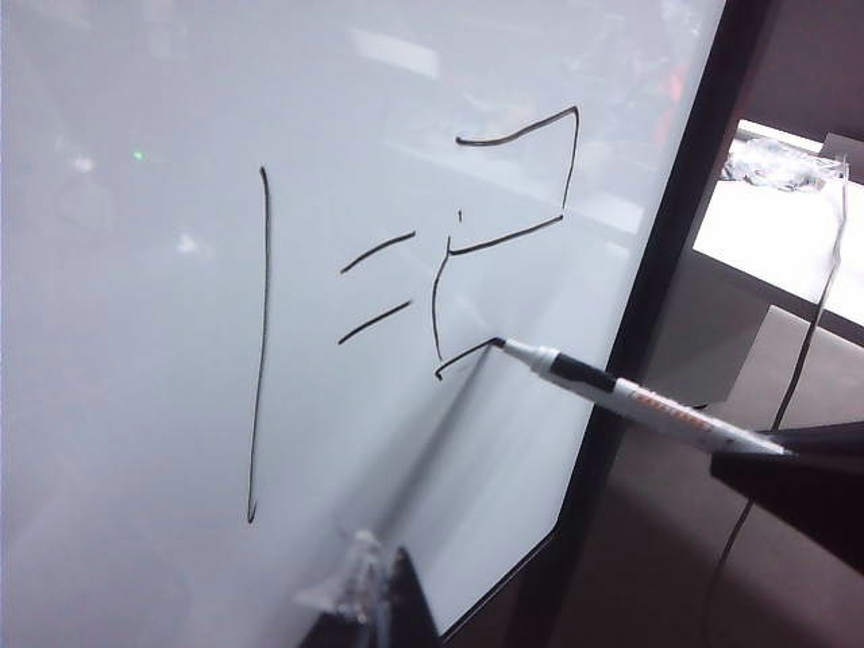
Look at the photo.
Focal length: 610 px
Pick the whiteboard at 149,108 as your reference: is the marker pen at 706,432 to the left or to the right in the frame?
1: right
2: left
Answer: 1
Look at the whiteboard at 149,108. Is the marker pen at 706,432 closer to the camera than that, or farther?
1: farther
2: closer
Answer: 1
With respect to the whiteboard at 149,108, does the marker pen at 706,432 appear down or up in the frame?
1: up
2: down
Answer: 2
The marker pen at 706,432 wider than 30 mm?
1: No
2: Yes
Answer: 1
